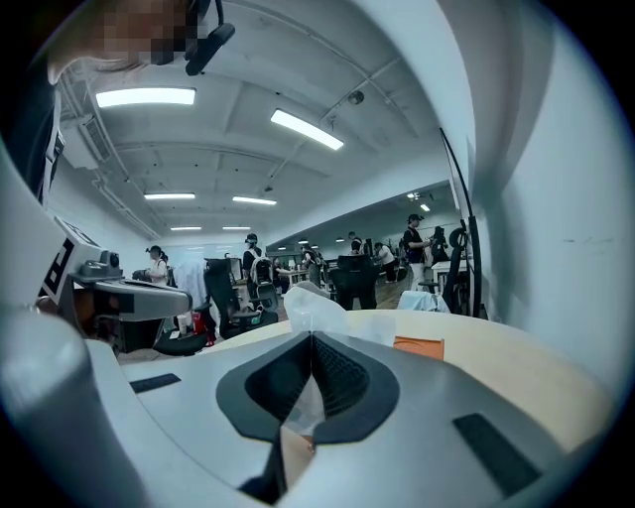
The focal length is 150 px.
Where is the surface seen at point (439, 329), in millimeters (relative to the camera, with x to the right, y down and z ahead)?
(422, 258, 400)

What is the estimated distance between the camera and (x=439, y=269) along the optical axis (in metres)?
1.637

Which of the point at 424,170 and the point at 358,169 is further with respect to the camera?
the point at 358,169

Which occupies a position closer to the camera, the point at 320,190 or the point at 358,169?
the point at 358,169

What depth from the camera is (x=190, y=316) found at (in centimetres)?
118.2

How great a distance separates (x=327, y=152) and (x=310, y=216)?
215.5 cm

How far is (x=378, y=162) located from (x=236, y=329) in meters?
3.824

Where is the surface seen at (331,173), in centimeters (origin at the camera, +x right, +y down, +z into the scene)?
(41.4, -225.6, 378.7)

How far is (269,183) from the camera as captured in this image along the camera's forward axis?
4.138 metres

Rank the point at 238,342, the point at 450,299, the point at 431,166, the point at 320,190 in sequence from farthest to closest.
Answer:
1. the point at 320,190
2. the point at 431,166
3. the point at 450,299
4. the point at 238,342

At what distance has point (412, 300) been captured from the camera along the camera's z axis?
3.531 ft

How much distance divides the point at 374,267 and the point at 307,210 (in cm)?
387.3

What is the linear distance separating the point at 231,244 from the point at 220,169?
316.8 centimetres

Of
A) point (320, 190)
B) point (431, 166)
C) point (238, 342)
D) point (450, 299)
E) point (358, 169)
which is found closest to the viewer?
point (238, 342)

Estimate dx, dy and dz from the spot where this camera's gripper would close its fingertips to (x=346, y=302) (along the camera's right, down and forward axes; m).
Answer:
(0.338, 0.463, 1.488)

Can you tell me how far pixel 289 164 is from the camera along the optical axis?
10.631 ft

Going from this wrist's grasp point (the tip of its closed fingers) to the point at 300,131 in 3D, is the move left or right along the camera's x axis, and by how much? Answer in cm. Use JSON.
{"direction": "left", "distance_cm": 22.4}

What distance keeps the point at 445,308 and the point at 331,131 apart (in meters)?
2.867

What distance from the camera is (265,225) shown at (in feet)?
19.139

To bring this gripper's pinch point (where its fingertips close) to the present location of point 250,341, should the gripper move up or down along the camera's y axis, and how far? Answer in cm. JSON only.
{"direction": "down", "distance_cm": 26.5}

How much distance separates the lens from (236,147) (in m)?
2.377

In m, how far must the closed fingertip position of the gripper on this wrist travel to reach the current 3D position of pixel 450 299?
1.437

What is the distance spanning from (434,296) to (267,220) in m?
5.902

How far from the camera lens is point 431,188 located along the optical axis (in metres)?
2.298

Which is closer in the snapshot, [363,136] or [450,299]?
[450,299]

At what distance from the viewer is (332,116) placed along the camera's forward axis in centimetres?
178.3

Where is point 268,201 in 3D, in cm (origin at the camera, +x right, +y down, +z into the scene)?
(-136.4, -151.1, 398.0)
